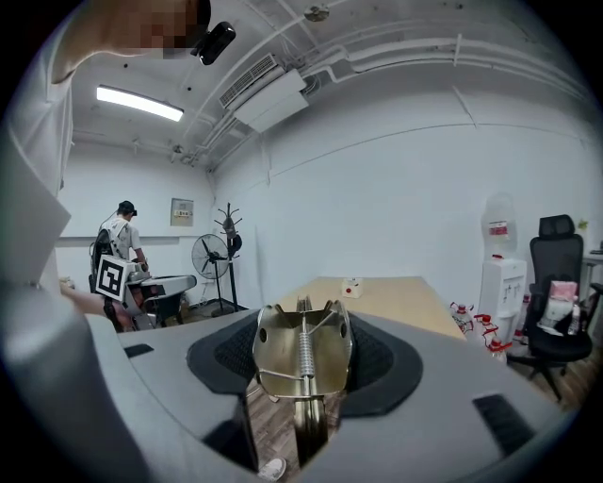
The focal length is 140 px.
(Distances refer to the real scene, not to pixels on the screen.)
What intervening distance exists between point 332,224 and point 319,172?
654 millimetres

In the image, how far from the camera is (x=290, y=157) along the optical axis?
1817 millimetres

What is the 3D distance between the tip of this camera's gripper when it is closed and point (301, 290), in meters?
1.117

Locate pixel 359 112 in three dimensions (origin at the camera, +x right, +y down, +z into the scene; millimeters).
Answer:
(666, -1506, 1283)

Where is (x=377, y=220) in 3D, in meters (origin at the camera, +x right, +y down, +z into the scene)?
(0.711, -0.189, 1.264)

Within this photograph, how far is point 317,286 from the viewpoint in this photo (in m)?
1.237

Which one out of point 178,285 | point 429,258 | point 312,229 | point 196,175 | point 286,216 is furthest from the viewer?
point 196,175

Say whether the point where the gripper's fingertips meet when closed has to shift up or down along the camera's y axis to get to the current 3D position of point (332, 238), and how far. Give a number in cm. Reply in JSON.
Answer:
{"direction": "up", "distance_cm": 7.3}

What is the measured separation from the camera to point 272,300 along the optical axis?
79.53 inches

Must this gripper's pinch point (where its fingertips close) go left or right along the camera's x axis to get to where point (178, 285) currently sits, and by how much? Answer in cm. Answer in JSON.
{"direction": "left", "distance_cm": 22.6}

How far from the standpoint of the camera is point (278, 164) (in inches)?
76.40

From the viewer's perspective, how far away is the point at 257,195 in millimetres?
2169

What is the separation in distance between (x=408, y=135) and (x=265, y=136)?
2.121 meters

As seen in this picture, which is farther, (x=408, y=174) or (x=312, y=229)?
(x=312, y=229)

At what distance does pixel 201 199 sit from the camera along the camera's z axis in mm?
2786

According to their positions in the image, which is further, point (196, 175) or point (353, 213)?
point (196, 175)

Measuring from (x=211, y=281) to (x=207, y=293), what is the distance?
28.9cm

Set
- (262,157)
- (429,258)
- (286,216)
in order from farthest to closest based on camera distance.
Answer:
(262,157)
(286,216)
(429,258)

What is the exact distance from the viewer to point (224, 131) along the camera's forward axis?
1938mm

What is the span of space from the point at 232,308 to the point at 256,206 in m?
2.042

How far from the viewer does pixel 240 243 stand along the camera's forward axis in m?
1.872

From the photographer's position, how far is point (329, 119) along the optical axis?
149.0 cm

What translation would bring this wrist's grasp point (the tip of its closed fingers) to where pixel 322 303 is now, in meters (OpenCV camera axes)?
(0.130, 0.346, 0.741)

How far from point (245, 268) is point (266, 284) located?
0.556 m

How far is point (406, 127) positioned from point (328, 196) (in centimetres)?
114.2

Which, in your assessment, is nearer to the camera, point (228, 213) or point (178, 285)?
point (178, 285)

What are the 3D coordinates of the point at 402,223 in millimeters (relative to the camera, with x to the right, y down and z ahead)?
(910, -154, 1140)
